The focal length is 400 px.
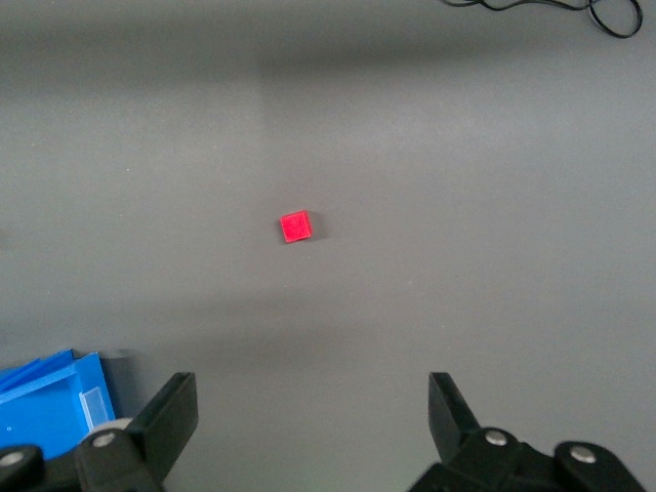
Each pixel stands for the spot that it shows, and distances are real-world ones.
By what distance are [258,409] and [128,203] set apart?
39.1 cm

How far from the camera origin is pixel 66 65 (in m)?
0.58

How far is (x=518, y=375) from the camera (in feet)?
2.09

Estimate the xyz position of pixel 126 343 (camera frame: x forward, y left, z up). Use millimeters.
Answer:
(643, 333, -157)

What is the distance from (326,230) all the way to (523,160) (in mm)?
311

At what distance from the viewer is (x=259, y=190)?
60.3 centimetres

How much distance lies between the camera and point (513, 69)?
1.860 ft

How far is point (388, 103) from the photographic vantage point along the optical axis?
0.58 metres

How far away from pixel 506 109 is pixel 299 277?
0.40 meters

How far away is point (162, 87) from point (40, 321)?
1.393 feet

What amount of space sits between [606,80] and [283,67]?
0.47 metres

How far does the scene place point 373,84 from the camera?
1.894ft

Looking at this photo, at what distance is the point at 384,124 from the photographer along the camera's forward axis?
0.58 metres

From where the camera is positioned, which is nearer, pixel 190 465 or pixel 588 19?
pixel 588 19

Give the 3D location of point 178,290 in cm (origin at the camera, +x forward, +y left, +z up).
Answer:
(62.8, 24.1, -6.8)

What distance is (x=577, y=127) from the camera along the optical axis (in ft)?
1.89

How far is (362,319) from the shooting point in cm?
63.0

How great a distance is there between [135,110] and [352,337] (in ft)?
1.57

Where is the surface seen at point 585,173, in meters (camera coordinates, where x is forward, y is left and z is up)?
(0.586, -0.380, 0.110)
